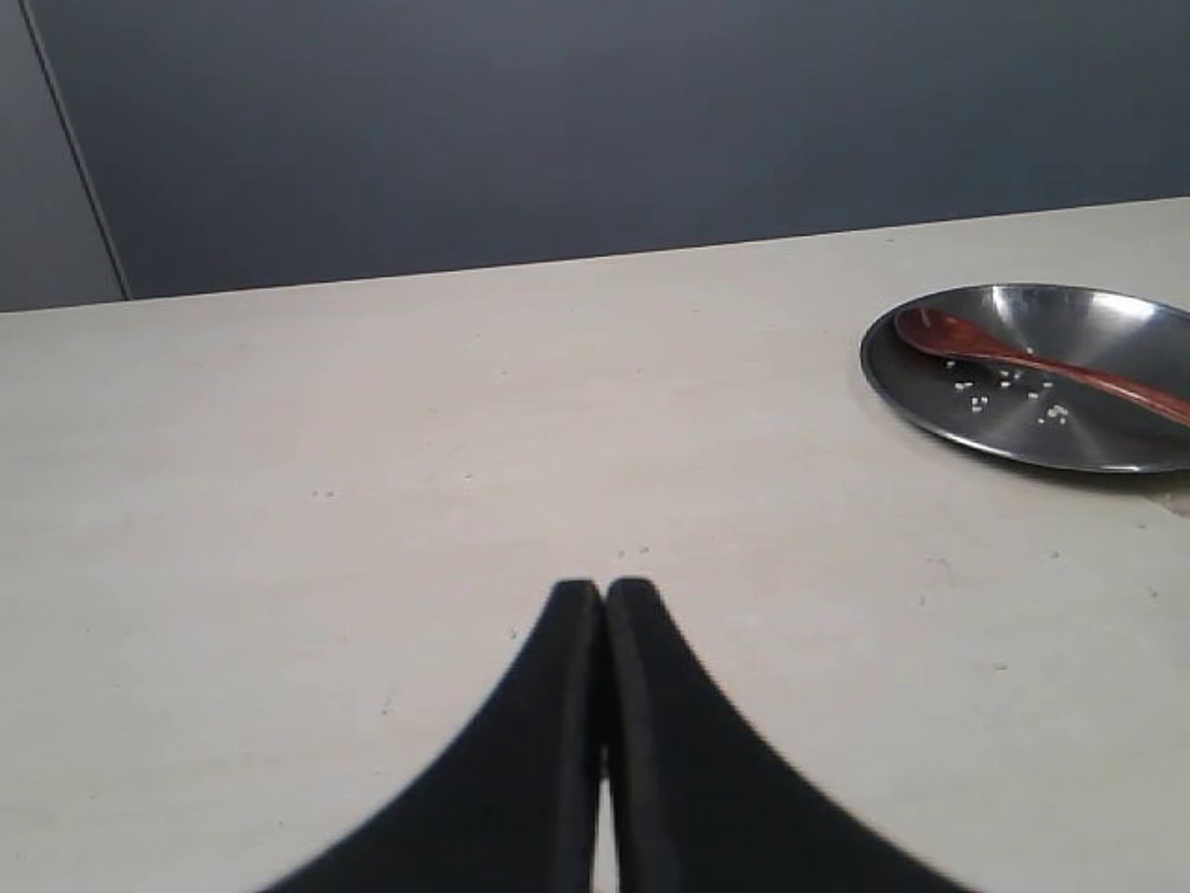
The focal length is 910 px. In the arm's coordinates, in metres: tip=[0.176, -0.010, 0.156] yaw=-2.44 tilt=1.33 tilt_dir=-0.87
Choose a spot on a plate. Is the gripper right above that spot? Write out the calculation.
Plate: pixel (1097, 425)
Going straight down, the gripper lands: below the picture
Offset right in the picture ≈ 0.253 m
Offset up in the picture ≈ 0.302 m
Picture right, in the arm's axes = (cos(yaw), sin(yaw)) = (cos(-2.44), sin(-2.44)) = (-0.764, -0.645)
Picture up, in the arm's axes = (-sin(yaw), cos(yaw)) = (0.645, -0.764)
Move = offset right × picture right + offset up × picture up = 0.253 × (-0.764, -0.645) + 0.302 × (0.645, -0.764) = (0.001, -0.394) m
Goal = tip + move = (0.176, -0.010) + (0.001, -0.394) = (0.177, -0.404) m
Distance to move = √(0.001² + (-0.394)²) = 0.394 m
Lined up (within 0.02 m)? 0.394 ≥ 0.02, so no
